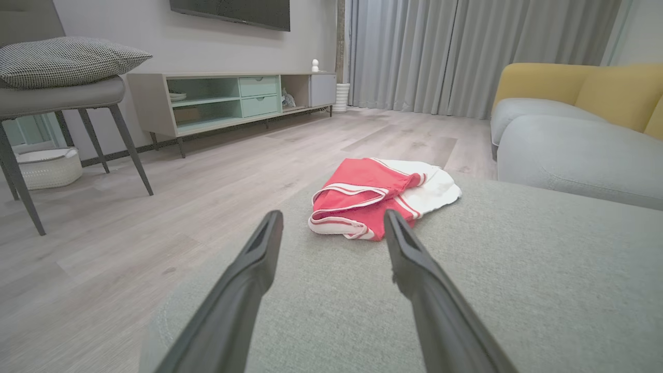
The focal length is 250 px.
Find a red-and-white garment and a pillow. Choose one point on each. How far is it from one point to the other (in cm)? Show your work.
Red-and-white garment: pixel (374, 184), depth ≈ 33.2 cm
Pillow: pixel (65, 61), depth ≈ 81.4 cm
Gap across the image ≈ 107.6 cm
Depth gap = 81.4 - 33.2 = 48.2 cm
Distance = sqrt(gap across the image^2 + depth gap^2) = sqrt(107.6^2 + 48.2^2) = 117.9 cm
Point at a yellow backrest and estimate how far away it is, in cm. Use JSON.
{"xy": [608, 100], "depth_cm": 152.0}
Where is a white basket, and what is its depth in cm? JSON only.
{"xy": [52, 170], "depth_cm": 116.8}
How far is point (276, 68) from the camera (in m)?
2.60
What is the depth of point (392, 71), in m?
3.57
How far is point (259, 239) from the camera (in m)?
0.09
